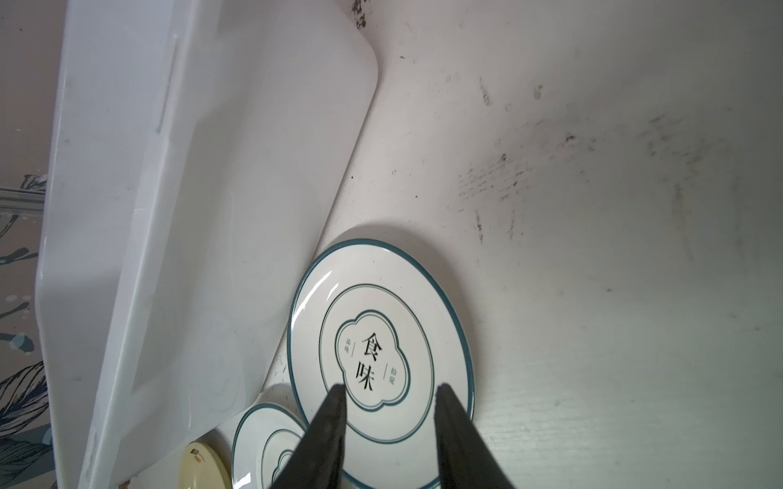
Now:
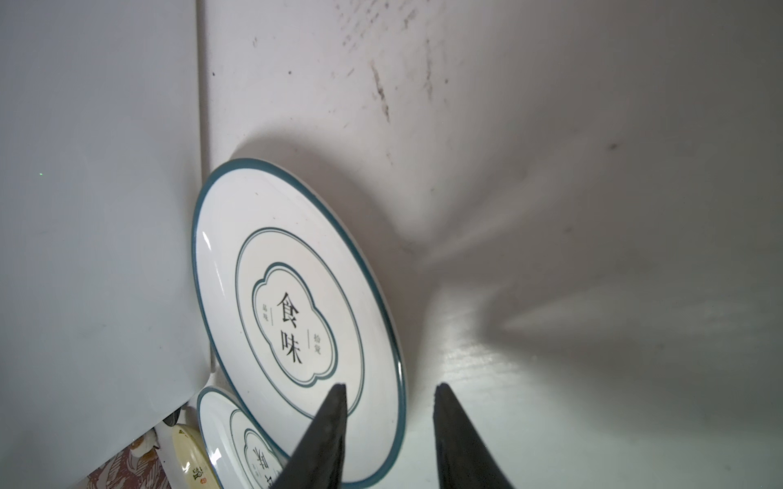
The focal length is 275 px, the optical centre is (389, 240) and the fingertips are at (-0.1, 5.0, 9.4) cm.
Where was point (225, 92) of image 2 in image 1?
[358, 190]
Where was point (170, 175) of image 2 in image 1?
[298, 234]
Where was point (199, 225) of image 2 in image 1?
[311, 273]
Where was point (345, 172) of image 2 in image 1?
[444, 263]
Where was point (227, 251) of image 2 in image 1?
[326, 294]
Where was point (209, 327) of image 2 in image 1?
[290, 350]
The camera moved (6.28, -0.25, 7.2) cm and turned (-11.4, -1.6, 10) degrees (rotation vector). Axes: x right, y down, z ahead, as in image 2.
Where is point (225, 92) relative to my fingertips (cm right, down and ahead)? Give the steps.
Match in image 1: (358, 190)
Lens distortion: small
Without the rotation = (358, 190) rotated by (11.4, 1.6, -10) degrees = (351, 137)
Disparity in x = 351 - 225 = 126 px
Pixels from centre = 351 - 389 = -38 px
Depth = (focal length · move right - pixels from centre · move ahead) / disparity = (275 · 6.28 - (-38) · 7.2) / 126 = (1727 - (-273.6)) / 126 = 2000.6 / 126 = 15.9 cm
Right of the camera ≈ -9.5 cm
Down from the camera ≈ -8.0 cm
From the fingertips = (right, down, depth) - fingertips = (-9.5, -8.0, 15.9) - (-0.1, 5.0, 9.4) = (-9.4, -13.0, 6.5) cm
Would the fingertips close on that exact spot? no
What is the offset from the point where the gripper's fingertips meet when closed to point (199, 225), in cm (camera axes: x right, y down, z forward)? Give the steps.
Match in image 1: (311, 273)
Lens distortion: small
Without the rotation = (311, 273) rotated by (11.4, 1.6, -10) degrees = (322, 231)
Disparity in x = 322 - 199 = 123 px
Pixels from centre = 322 - 389 = -67 px
Depth = (focal length · move right - pixels from centre · move ahead) / disparity = (275 · 6.28 - (-67) · 7.2) / 123 = (1727 - (-482.4)) / 123 = 2209.4 / 123 = 18.0 cm
Right of the camera = (x - centre x) · depth / focal length = (199 - 389) · 18.0 / 275 = -12.4 cm
Down from the camera = (y - centre y) · depth / focal length = (225 - 240) · 18.0 / 275 = -1.0 cm
From the fingertips = (right, down, depth) - fingertips = (-12.4, -1.0, 18.0) - (-0.1, 5.0, 9.4) = (-12.3, -6.0, 8.6) cm
Would the fingertips close on that exact spot? no
